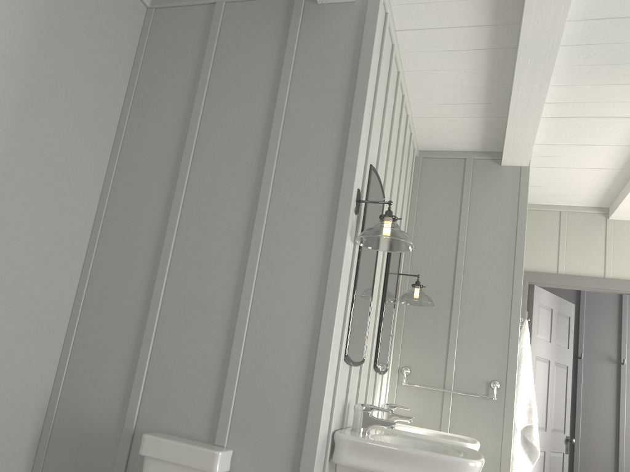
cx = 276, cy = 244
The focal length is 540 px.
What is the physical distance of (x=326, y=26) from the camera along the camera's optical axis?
2368 millimetres

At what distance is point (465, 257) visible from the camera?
11.9 feet

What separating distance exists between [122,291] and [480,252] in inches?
94.4

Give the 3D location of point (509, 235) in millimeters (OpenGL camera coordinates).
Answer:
(1534, 62, -3592)

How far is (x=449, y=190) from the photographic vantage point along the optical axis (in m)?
3.80

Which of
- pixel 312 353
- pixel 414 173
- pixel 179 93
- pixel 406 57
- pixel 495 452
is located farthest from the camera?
pixel 414 173

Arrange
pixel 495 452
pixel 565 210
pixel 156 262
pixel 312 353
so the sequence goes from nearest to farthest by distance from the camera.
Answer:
pixel 312 353 → pixel 156 262 → pixel 495 452 → pixel 565 210

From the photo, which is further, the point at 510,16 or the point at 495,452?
the point at 495,452

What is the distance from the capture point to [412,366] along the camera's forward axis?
357 centimetres

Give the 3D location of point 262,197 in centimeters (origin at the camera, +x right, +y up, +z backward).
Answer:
(-6, 19, -223)

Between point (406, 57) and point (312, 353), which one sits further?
point (406, 57)

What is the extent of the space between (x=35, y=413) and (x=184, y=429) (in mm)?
656

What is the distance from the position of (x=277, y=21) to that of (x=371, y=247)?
43.8 inches

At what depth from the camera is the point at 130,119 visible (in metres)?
2.59

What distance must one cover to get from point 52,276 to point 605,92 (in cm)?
289

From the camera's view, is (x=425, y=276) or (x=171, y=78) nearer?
(x=171, y=78)

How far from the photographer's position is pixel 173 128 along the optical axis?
2.49 meters

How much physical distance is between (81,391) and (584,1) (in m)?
2.66

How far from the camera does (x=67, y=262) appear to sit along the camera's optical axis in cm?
235

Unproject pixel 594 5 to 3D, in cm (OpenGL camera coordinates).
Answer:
(134, 100, -229)

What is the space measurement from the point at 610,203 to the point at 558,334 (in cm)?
118

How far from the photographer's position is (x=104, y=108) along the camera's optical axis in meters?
2.49

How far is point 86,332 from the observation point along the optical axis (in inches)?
92.5
